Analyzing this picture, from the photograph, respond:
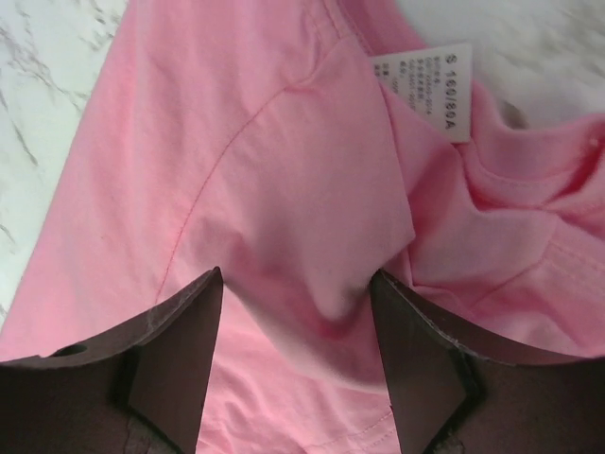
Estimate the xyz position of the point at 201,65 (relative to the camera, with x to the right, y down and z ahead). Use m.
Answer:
(-0.042, -0.068, 0.155)

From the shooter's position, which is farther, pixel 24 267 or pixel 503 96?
pixel 24 267

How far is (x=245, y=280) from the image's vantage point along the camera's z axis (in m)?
0.159

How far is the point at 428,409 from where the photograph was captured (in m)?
0.085

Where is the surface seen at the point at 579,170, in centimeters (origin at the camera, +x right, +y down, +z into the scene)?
(8.8, -1.8, 11.5)

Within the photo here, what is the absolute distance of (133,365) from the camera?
0.232ft

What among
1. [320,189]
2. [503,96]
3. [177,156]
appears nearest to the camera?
[503,96]

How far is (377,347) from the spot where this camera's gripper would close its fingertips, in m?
0.044

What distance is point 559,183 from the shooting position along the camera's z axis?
0.118 meters

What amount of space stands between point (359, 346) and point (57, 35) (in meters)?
0.210

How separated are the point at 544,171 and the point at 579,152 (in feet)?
0.034

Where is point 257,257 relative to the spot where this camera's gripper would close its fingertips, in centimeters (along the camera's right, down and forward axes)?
(-1.6, -0.8, 0.8)

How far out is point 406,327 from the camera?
4.01 inches

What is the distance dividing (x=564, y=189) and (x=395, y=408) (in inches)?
3.48

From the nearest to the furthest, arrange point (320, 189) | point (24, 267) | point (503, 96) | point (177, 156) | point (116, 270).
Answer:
point (503, 96), point (320, 189), point (177, 156), point (116, 270), point (24, 267)

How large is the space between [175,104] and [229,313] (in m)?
0.098

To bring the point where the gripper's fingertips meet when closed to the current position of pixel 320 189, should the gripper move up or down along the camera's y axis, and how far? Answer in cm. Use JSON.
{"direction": "up", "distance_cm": 3.5}

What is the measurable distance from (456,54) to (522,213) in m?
0.057

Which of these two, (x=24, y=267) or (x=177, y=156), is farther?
(x=24, y=267)

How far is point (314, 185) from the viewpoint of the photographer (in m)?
0.143

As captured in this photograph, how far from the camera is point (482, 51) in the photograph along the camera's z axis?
0.118 m

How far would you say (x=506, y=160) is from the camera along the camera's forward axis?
4.78 inches

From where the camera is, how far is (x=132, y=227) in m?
0.189

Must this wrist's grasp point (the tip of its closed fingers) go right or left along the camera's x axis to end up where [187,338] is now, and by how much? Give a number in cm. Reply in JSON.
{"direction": "left", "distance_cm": 3.0}

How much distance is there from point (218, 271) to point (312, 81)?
0.263ft

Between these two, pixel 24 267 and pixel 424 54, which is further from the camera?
pixel 24 267

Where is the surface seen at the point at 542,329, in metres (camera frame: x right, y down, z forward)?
(0.085, 0.036, 0.128)
